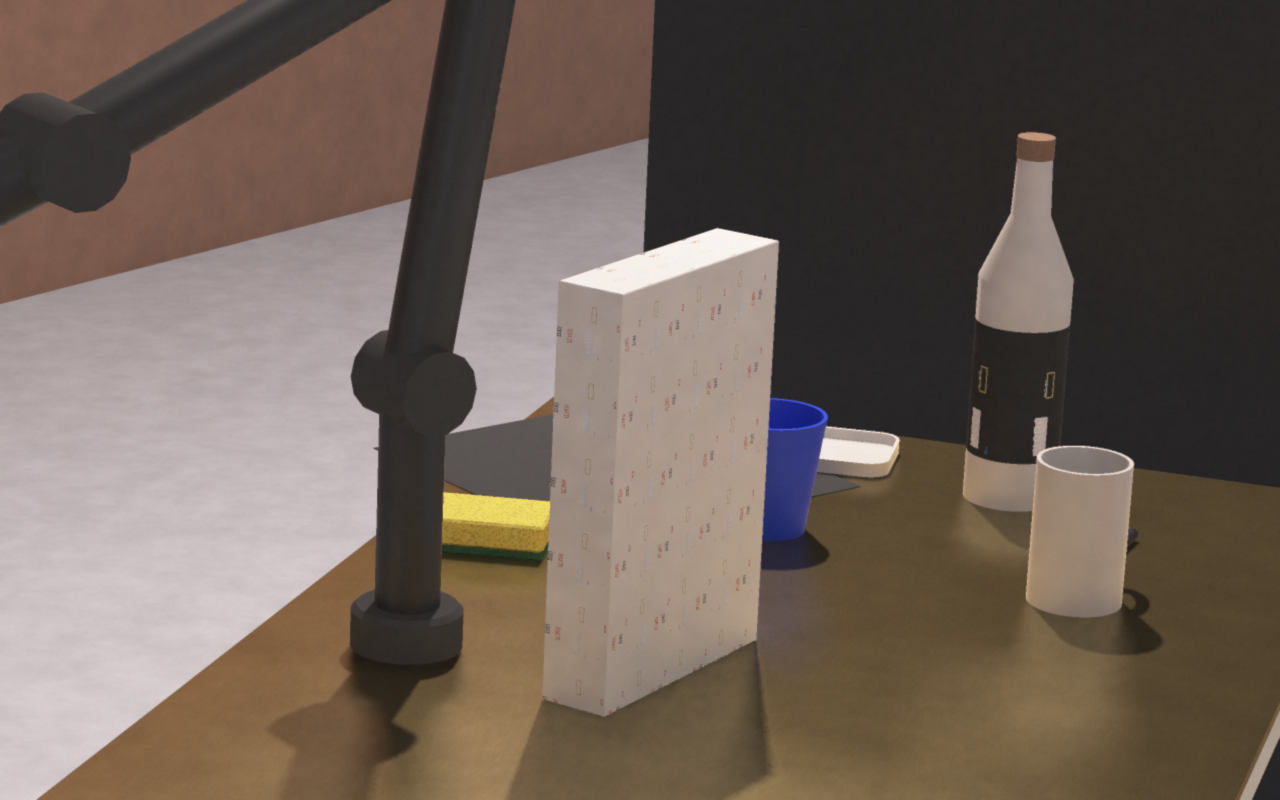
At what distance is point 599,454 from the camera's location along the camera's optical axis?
2.462 meters

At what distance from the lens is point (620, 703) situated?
2.523 metres

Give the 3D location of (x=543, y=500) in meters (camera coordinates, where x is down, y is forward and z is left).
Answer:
(0.080, 2.950, 0.077)

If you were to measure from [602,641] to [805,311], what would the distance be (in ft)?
3.253

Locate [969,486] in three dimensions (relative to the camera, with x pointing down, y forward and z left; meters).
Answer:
(0.070, 2.997, -0.268)

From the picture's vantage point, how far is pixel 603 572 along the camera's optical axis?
248.2 cm

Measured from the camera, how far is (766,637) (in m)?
2.673

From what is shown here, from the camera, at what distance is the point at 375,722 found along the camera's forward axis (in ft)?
8.144

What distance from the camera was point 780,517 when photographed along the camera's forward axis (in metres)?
2.875

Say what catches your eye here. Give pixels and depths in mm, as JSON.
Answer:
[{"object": "mug", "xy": [1079, 531], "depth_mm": 2725}, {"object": "box", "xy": [657, 467], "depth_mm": 2503}]

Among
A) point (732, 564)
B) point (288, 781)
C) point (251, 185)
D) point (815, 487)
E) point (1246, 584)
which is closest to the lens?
point (288, 781)

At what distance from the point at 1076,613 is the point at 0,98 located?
3499 millimetres

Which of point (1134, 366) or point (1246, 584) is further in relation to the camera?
point (1134, 366)

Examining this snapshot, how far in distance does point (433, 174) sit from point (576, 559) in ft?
0.918

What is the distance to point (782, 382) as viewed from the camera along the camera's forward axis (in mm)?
3465

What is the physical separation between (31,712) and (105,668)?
0.165 metres

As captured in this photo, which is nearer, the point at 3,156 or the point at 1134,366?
the point at 3,156

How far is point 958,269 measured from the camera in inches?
133.14
